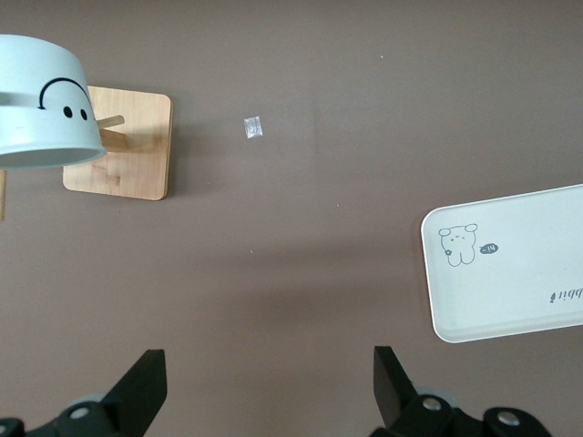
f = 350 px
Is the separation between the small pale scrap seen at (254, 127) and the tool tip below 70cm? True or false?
true
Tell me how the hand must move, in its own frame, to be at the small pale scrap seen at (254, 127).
5.0cm to the left / 17.3cm up / 38.4cm forward
